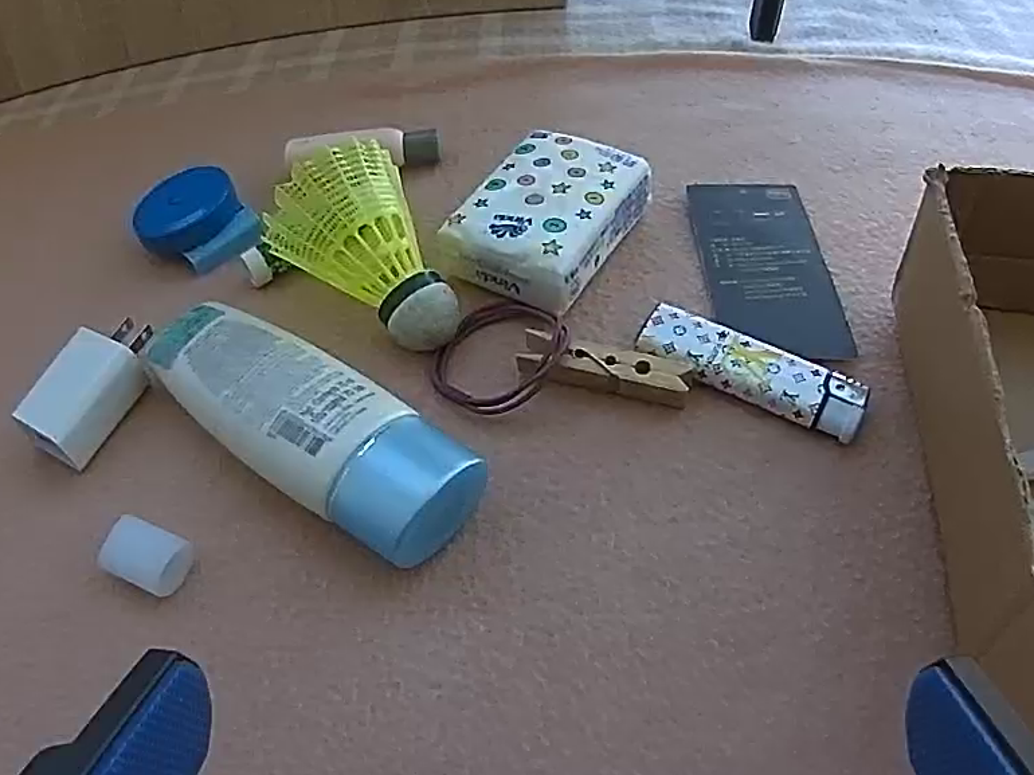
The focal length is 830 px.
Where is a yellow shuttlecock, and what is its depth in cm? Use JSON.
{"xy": [337, 224], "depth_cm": 28.3}
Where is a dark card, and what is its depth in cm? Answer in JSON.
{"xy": [770, 285], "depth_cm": 30.7}
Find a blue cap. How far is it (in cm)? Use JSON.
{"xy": [412, 485], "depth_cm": 23.3}
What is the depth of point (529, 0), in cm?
44.9
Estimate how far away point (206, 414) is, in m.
0.263
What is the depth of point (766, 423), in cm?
27.1
